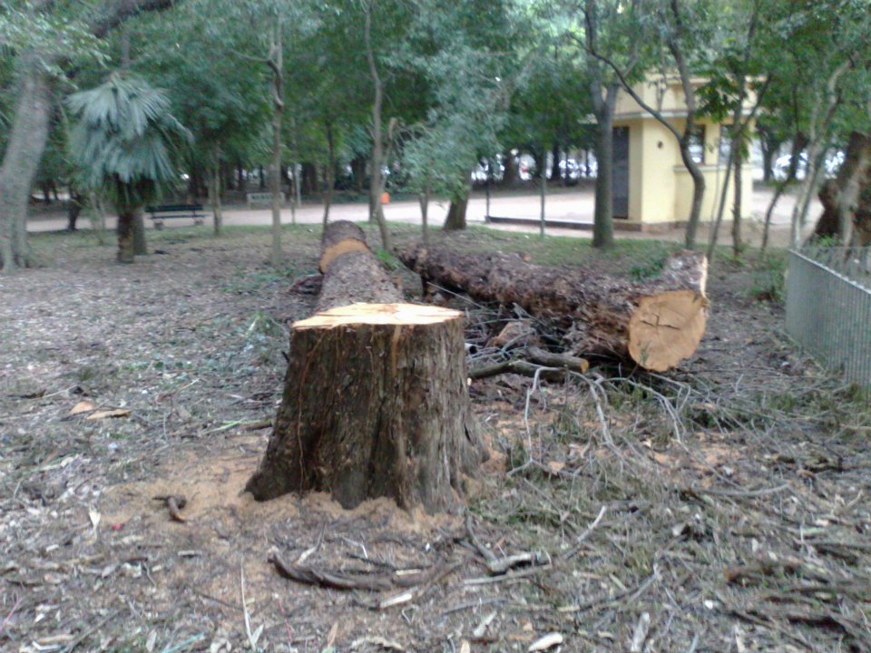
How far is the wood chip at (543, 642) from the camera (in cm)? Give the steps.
Endpoints: (528, 650), (563, 636)
Real size ≈ 14.9 cm
Apparent size = √((563 − 528)² + (650 − 636)²) = 38 px
Focal length ≈ 880 px
Depth = focal length × real size / apparent size = 880 × 14.9 / 38 = 345.1 cm
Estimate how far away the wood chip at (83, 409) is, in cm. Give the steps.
Endpoints: (69, 411), (95, 406)
Real size ≈ 19.7 cm
Apparent size = √((95 − 69)² + (411 − 406)²) = 26 px
Depth = focal length × real size / apparent size = 880 × 19.7 / 26 = 666.8 cm
